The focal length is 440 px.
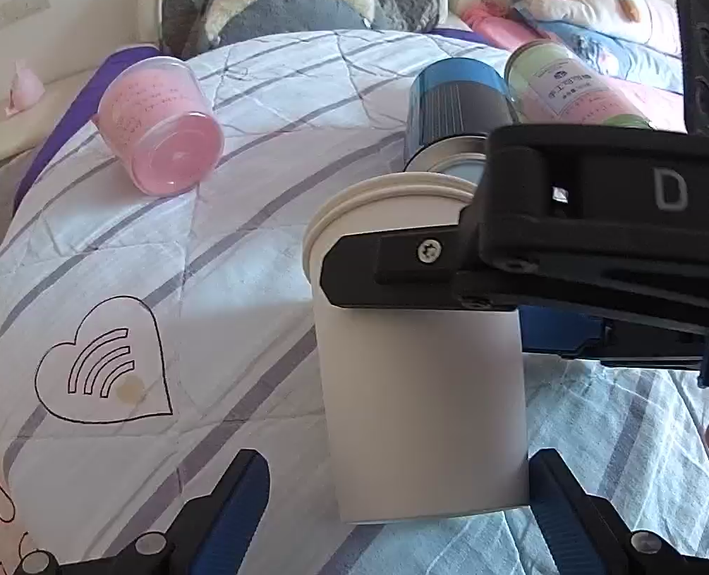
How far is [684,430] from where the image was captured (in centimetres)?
14.3

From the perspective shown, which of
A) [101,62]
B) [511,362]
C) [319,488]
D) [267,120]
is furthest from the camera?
[101,62]

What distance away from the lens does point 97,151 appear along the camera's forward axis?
261mm

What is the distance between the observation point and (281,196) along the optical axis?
0.226 m

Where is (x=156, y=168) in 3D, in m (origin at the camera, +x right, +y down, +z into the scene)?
(-0.106, -0.066, 0.209)

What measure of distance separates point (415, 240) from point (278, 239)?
12.3cm

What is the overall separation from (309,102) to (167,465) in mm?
261

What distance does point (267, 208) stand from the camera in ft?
0.718

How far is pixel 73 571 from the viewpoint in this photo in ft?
0.203

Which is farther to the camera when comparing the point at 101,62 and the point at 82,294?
the point at 101,62

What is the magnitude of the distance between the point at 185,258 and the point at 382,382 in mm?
129

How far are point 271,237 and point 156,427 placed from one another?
10.3 centimetres

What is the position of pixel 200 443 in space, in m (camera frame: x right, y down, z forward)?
(-0.055, 0.053, 0.138)

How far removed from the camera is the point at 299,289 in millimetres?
184

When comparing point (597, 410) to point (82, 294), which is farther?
point (82, 294)

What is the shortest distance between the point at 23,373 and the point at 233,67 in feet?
1.005

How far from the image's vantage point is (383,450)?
0.339 ft

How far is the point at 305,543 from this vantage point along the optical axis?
11.8cm

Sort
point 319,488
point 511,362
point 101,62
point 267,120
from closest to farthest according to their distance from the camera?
point 511,362, point 319,488, point 267,120, point 101,62

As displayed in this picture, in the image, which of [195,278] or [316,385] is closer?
[316,385]

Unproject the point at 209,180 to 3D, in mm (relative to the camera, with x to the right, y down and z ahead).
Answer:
(-83, -62, 235)

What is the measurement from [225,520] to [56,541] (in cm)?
9.6

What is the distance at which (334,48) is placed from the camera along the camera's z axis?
0.382 m
